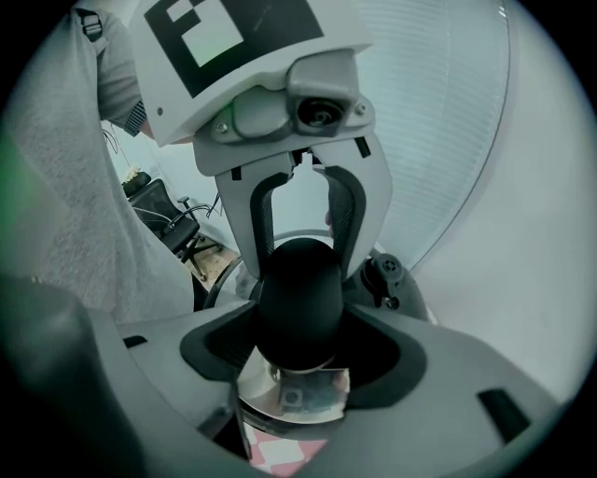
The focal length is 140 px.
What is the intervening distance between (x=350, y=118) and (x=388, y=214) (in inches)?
19.04

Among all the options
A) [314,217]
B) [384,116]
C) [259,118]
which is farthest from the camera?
[314,217]

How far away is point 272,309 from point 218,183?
0.308ft

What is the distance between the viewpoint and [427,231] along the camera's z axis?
41.1 cm

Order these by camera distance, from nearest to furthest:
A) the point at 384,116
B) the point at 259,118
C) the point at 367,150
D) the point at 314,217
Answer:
1. the point at 259,118
2. the point at 367,150
3. the point at 384,116
4. the point at 314,217

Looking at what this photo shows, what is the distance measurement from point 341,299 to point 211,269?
64.00 inches

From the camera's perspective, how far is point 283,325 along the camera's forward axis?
2.83 inches

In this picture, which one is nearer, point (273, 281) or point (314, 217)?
point (273, 281)

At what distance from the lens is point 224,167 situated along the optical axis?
0.280 feet

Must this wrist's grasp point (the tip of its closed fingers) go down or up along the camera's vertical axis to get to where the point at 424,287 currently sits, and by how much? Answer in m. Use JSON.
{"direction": "down", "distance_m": 0.190}

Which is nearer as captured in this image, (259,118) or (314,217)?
(259,118)

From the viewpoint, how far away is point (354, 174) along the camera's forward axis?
0.297 feet

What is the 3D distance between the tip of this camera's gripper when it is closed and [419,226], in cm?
55.1

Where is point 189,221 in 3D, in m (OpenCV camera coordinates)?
(-1.117, -0.154, 1.232)

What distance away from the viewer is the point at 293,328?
0.070 metres

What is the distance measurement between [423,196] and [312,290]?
492 mm

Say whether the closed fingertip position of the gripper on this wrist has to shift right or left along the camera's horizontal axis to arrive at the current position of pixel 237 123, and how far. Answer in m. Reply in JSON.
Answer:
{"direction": "left", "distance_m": 0.029}

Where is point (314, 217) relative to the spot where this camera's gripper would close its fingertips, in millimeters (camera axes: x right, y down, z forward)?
(73, -137, 486)

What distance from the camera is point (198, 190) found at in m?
0.967

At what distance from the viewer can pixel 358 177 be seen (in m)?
0.091

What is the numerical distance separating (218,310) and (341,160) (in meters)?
0.117

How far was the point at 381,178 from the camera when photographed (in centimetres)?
9.1

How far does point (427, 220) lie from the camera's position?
39.0 cm

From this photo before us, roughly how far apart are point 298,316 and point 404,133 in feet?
1.461

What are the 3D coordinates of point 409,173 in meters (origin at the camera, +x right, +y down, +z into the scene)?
(0.317, -0.184, 0.327)

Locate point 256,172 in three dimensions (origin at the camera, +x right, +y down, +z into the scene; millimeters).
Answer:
(-29, -44, 89)
